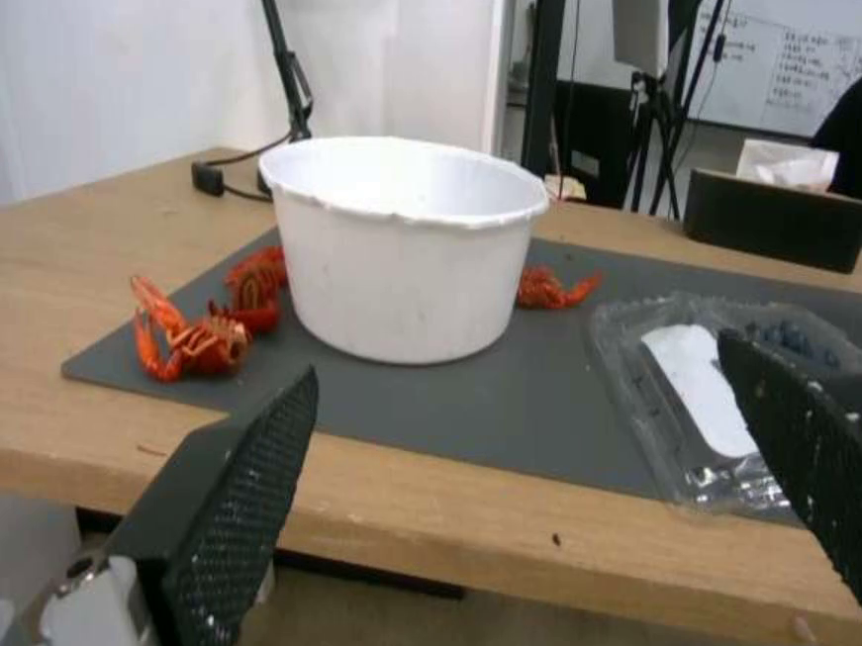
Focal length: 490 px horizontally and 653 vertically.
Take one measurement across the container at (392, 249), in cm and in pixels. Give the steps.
True span ≈ 17.4 cm
Edges: (279, 231), (519, 271)
Span in the image = √((519 - 279)² + (271 - 231)²) = 243 px
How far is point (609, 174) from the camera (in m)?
2.637
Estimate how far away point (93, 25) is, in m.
0.811
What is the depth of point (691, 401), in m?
0.311
